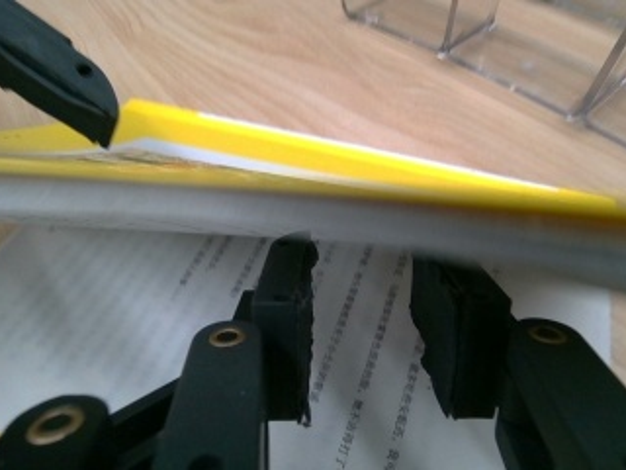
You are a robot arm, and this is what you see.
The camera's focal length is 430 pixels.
(1) the depth at the printed page at 157,302?
Solution: Approximately 16.1 centimeters.
(2) the depth at the spot at pixel 175,100?
Solution: Approximately 23.4 centimeters.
(3) the depth at the spot at pixel 621,304?
Solution: Approximately 14.6 centimeters.
(4) the depth at the spot at pixel 511,153?
Solution: Approximately 19.5 centimeters.
(5) the depth at the spot at pixel 0,81?
Solution: Approximately 9.8 centimeters.
